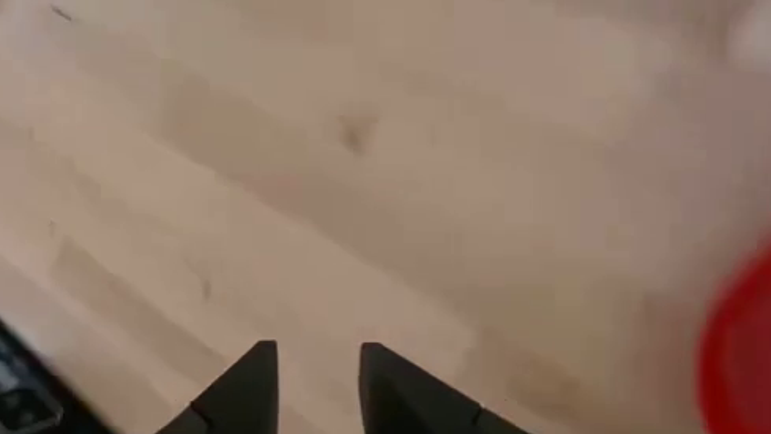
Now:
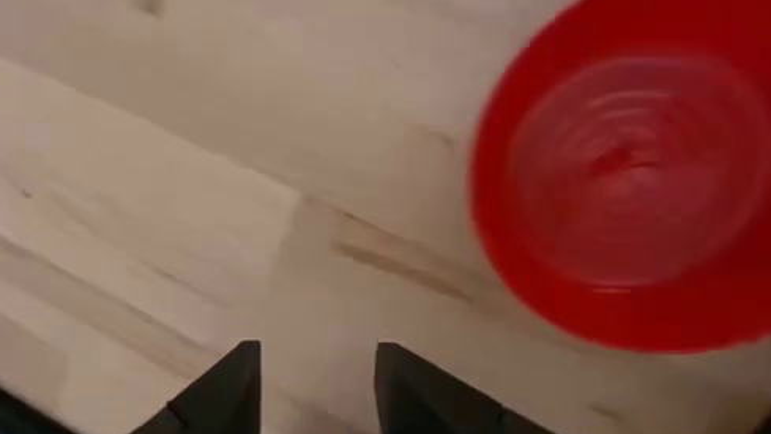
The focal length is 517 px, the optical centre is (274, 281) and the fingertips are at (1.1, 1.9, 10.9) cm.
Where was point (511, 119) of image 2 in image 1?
[732, 315]
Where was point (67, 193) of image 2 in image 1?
[244, 291]
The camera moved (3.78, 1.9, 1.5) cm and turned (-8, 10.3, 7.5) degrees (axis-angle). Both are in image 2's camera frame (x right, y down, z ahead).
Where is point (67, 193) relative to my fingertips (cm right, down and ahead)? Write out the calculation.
Match in image 1: (244, 291)
Lens distortion: small
Corrected for the turn = (244, 291) rotated by (8, -10.3, -7.5) degrees = (145, 228)
Shift in x = 145 - 67 = 78 px
Pixels from centre = 145 - 274 = -129 px
Depth = (focal length · move right - pixels from centre · move ahead) / shift = (517 · 3.78 - (-129) · 1.5) / 78 = (1954.26 - (-193.5)) / 78 = 2147.76 / 78 = 27.5 cm
Right of the camera = (x - centre x) · depth / focal length = (67 - 274) · 27.5 / 517 = -11.0 cm
Down from the camera = (y - centre y) · depth / focal length = (193 - 281) · 27.5 / 517 = -4.7 cm
From the fingertips = (right, down, depth) - fingertips = (-11.0, -4.7, 27.5) - (1.1, 1.9, 10.9) = (-12.1, -6.6, 16.6) cm
If I closed now, would that point be between the fingertips? no
